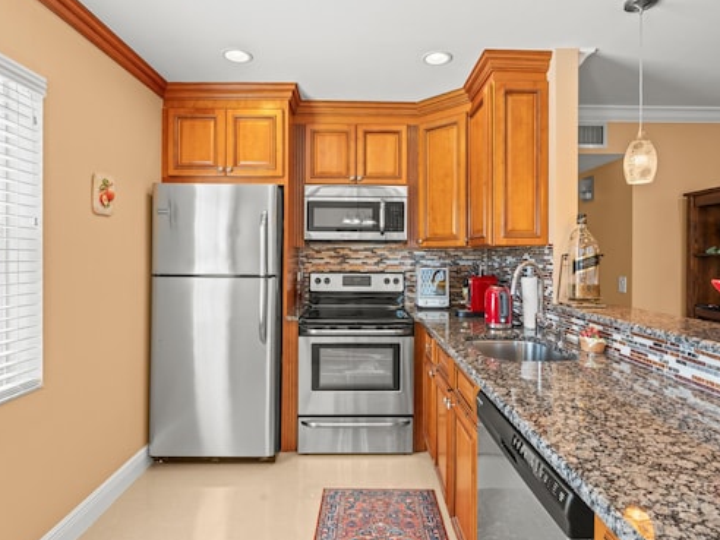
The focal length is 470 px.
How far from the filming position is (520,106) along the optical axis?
253 cm

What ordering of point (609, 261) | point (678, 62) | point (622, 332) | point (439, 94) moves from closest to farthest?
point (622, 332) < point (678, 62) < point (439, 94) < point (609, 261)

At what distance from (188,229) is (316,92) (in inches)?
49.1

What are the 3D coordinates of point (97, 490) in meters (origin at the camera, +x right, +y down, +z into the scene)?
(-1.30, 1.10, 2.42)

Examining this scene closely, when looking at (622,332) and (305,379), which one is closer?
(622,332)

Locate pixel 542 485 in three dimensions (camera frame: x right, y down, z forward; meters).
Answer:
(0.40, 0.47, 1.03)

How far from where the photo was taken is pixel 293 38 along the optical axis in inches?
92.9

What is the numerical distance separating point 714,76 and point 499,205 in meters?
1.69

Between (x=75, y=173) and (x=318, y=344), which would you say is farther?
(x=318, y=344)

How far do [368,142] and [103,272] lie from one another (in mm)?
1923

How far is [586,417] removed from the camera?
46.8 inches

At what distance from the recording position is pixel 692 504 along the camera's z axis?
77 cm

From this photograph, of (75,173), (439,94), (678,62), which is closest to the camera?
(75,173)

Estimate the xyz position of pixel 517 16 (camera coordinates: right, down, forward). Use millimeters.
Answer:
(722, -1161, 2109)

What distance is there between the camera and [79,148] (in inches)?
87.0

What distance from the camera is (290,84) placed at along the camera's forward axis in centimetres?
300

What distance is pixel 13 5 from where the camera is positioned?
1.77m

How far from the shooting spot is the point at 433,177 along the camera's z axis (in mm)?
3303

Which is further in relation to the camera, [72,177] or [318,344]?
[318,344]

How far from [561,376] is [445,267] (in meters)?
2.10

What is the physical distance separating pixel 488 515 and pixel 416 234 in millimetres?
2212

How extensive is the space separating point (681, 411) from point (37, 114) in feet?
8.18

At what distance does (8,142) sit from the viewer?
5.98 ft
